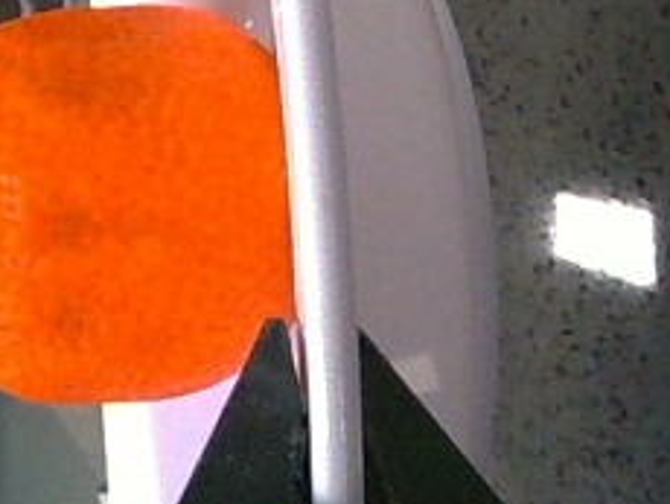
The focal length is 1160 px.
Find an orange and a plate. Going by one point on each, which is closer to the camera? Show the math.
Orange: pixel (103, 249), depth ≈ 15.0 cm
Plate: pixel (406, 234), depth ≈ 11.7 cm
Compare the depths: 11.7 < 15.0
Closer to the camera: plate
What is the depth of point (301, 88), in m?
0.081
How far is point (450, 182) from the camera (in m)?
0.123
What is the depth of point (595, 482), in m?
0.239
